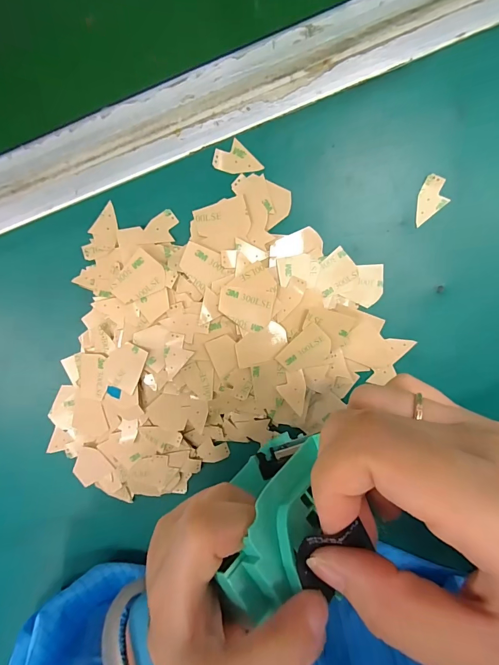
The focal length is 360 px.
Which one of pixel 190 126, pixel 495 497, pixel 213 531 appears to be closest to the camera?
pixel 495 497

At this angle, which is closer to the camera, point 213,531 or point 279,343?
point 213,531

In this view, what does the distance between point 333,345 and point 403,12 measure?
17.2cm

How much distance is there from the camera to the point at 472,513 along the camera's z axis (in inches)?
3.41

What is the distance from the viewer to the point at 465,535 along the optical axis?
0.088 m

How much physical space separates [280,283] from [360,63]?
0.393 feet

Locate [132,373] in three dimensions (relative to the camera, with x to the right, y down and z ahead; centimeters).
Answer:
(-6.7, 2.4, 20.9)

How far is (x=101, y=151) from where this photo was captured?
0.200 m

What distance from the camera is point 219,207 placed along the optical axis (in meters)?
0.201

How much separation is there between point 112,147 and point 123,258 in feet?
0.197

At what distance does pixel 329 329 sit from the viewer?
0.204 meters

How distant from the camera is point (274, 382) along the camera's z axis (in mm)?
208

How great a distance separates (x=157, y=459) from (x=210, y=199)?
0.158 metres

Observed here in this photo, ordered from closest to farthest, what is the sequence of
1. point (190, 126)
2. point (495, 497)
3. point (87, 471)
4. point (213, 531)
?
point (495, 497) → point (213, 531) → point (190, 126) → point (87, 471)

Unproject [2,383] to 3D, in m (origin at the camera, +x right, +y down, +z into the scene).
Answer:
(-0.355, 0.074, 0.523)

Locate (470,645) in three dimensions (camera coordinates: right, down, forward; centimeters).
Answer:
(5.6, 7.9, 9.2)

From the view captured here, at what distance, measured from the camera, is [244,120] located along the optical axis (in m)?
0.197

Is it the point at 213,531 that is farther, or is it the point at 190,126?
the point at 190,126

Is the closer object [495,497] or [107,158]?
[495,497]

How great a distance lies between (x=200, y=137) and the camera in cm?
19.7

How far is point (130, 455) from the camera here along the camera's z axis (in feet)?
0.746

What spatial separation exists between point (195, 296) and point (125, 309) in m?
0.040
